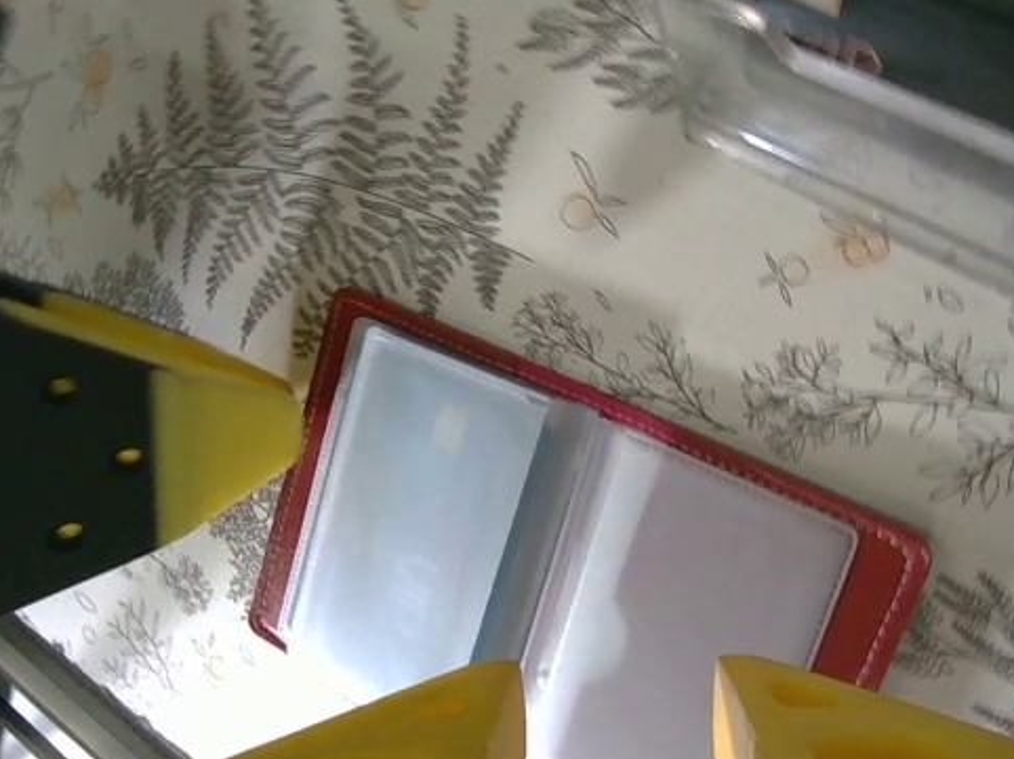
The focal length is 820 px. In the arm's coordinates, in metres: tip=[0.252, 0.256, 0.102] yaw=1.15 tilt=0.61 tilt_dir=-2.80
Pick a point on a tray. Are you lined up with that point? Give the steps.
Tray: pixel (941, 156)
Going straight down, the gripper lands at: (786, 556)
Offset right in the image ≈ 0.030 m
Offset up in the image ≈ 0.078 m
Image right, in the arm's axes = (cos(yaw), sin(yaw)) = (cos(1.15), sin(1.15)) = (0.408, 0.913)
Image up, in the arm's axes = (-sin(yaw), cos(yaw)) = (-0.913, 0.408)
Move = offset right · image right + offset up · image up = 0.030 · (0.408, 0.913) + 0.078 · (-0.913, 0.408) = (-0.059, 0.059) m
Target = tip + move = (0.252, 0.256) + (-0.059, 0.059) = (0.193, 0.315) m
Length of the move = √((-0.059)² + 0.059²) = 0.083 m
Lined up (within 0.02 m)? 0.083 ≥ 0.02, so no
